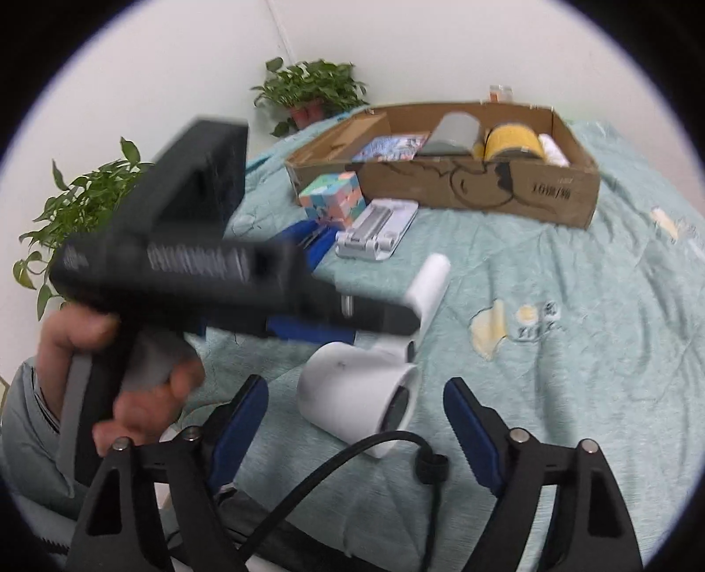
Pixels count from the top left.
Operator: What's the distance from my viewpoint to the surface at x=580, y=227?
Robot: The surface at x=580, y=227 sits about 204 millimeters away.
Operator: What depth would a depth sensor at the camera report for the surface at x=469, y=414?
Robot: Depth: 83 millimeters.
Operator: please estimate depth for the surface at x=289, y=477
Robot: Close to 136 millimeters.
Operator: Depth ordering question: the surface at x=471, y=286 in front of the surface at x=317, y=423 relative to the camera? (Y/N)
Robot: N.
Operator: How far does the camera sit from the surface at x=361, y=78?
Robot: Its depth is about 826 millimeters.
Operator: How far into the scene is the surface at x=539, y=146, counting from the camera?
Robot: The surface at x=539, y=146 sits about 198 millimeters away.
